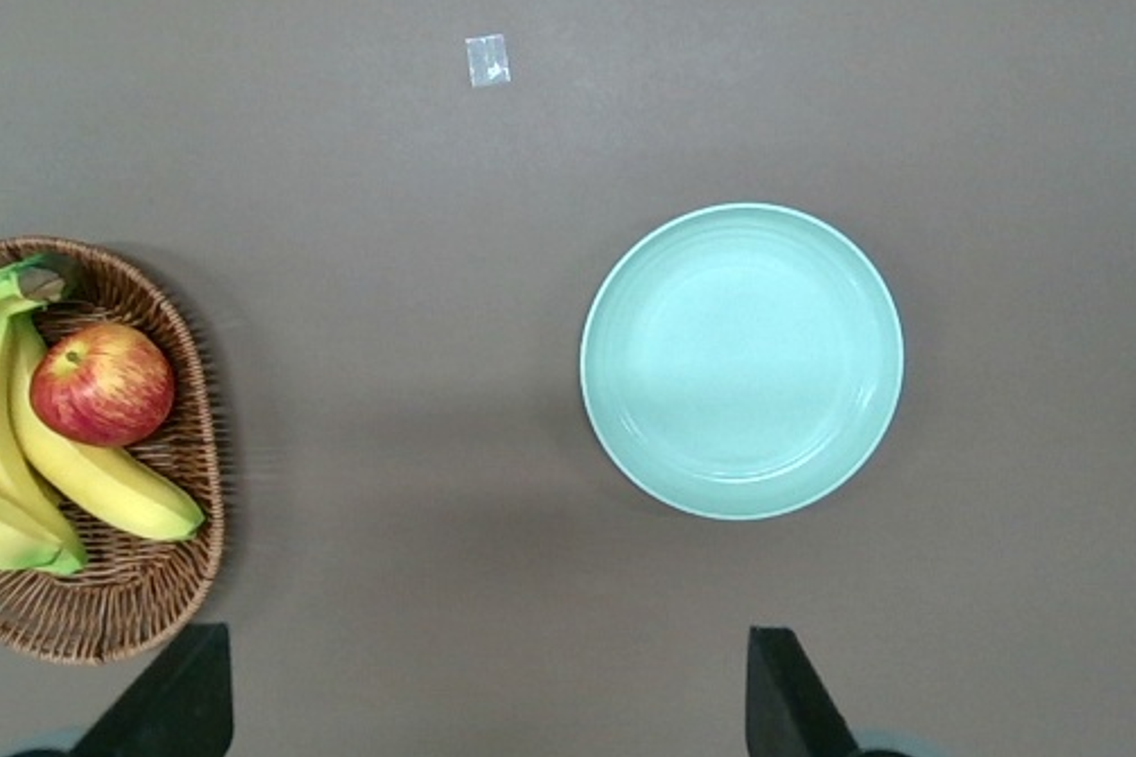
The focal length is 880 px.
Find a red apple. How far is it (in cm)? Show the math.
Pixel: (100, 389)
Endpoints: (59, 433), (150, 342)
Apparent span = sqrt((150 - 59)^2 + (433 - 342)^2) = 129 px
Physical span: about 7.3 cm
Distance from the camera = focal length * physical span / apparent span = 880 * 7.3 / 129 = 49.8 cm
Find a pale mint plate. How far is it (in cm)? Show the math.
Pixel: (744, 333)
Endpoints: (581, 361), (902, 361)
Apparent span = 902 - 581 = 321 px
Physical span: about 19.5 cm
Distance from the camera = focal length * physical span / apparent span = 880 * 19.5 / 321 = 53.5 cm
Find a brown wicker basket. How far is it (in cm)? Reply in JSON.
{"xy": [136, 593], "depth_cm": 57.7}
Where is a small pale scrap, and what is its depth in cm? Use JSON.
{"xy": [486, 50], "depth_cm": 54.3}
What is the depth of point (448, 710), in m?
0.60
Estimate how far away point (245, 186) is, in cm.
55.9
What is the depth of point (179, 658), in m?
0.13
